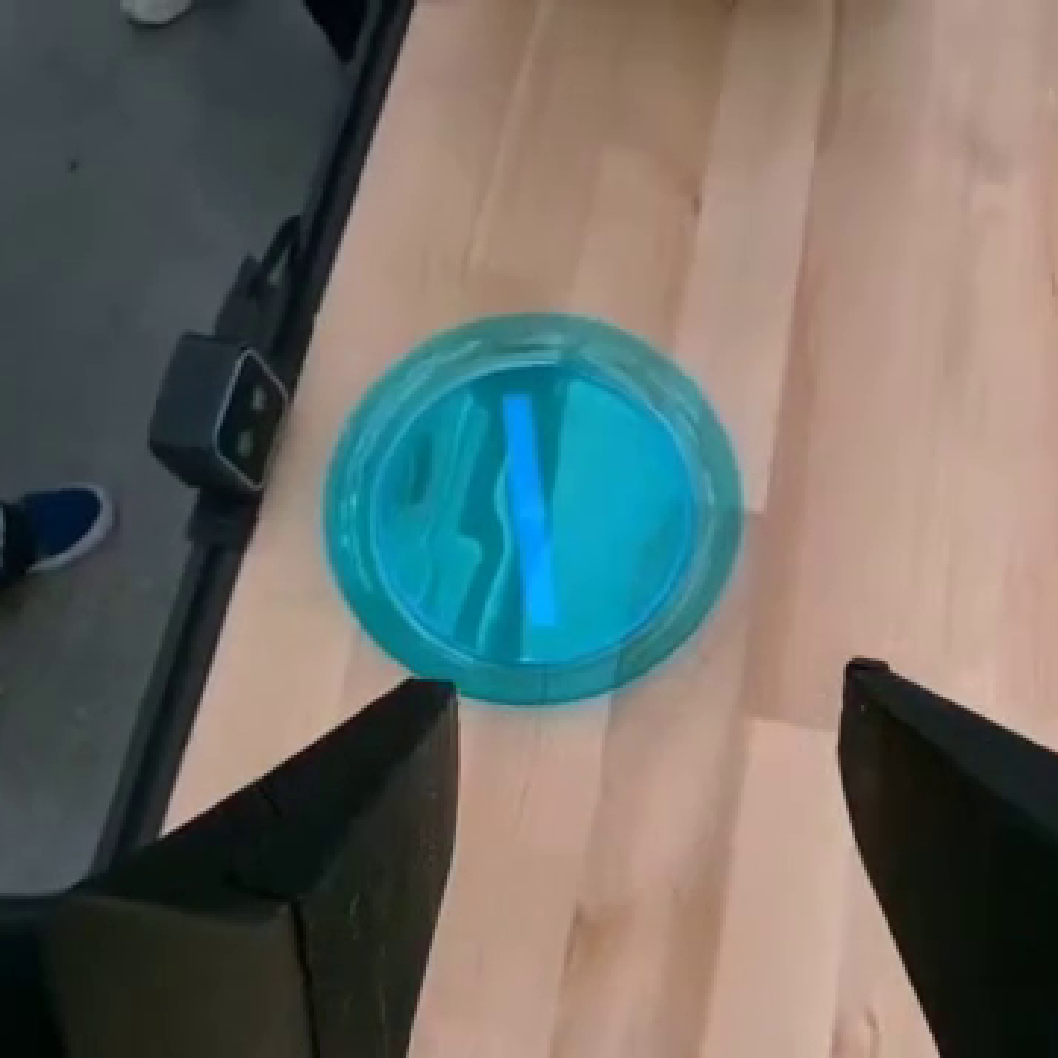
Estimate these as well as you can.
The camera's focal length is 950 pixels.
I need the width of the translucent cyan plate at column 536, row 486. No need to be exact.
approx. 16 cm
